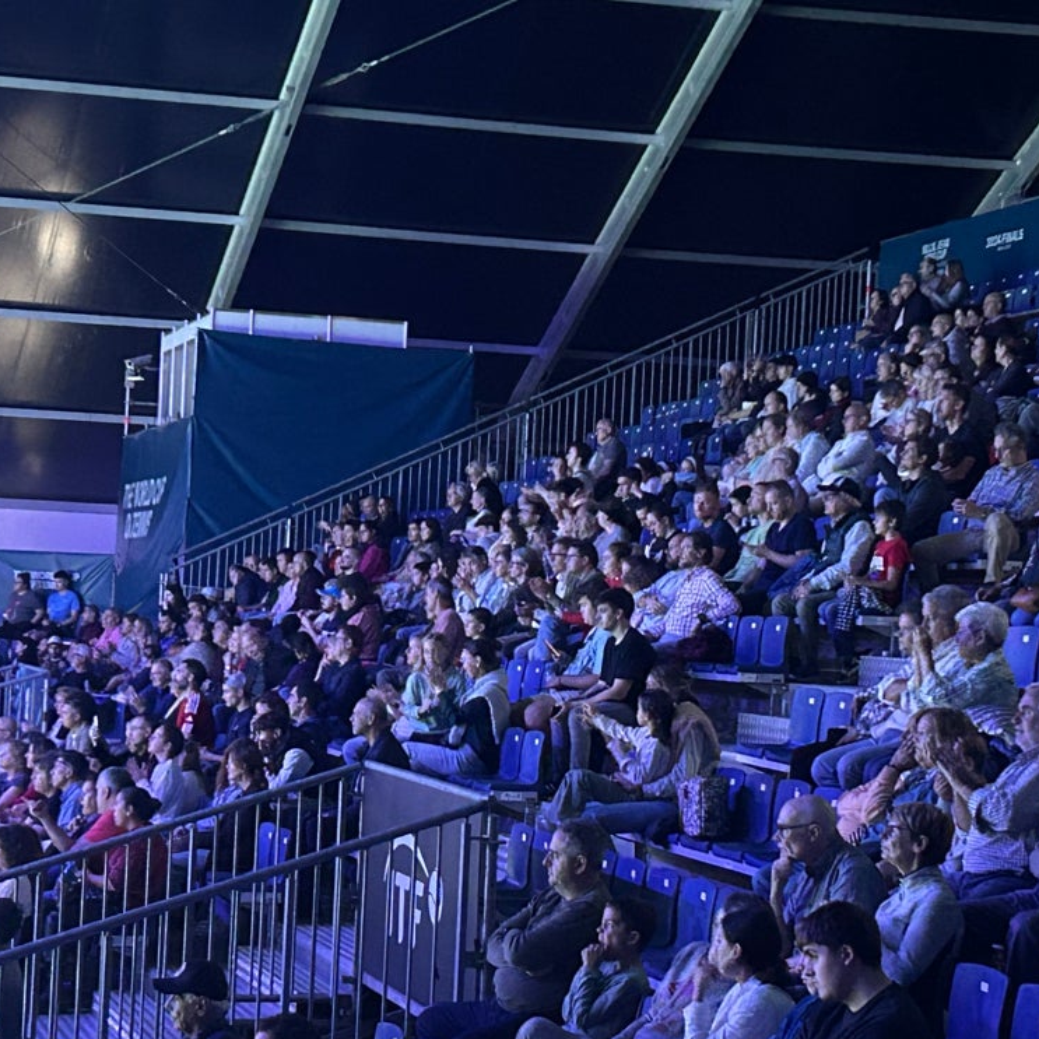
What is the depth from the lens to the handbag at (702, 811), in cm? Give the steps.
Edges: (703, 776), (703, 840)
True span across the view ≈ 23.2 cm
Apparent span = 840 - 776 = 64 px
Focal length ≈ 2140 px
Distance from the camera = focal length · true span / apparent span = 2140 · 23.2 / 64 = 775.8 cm
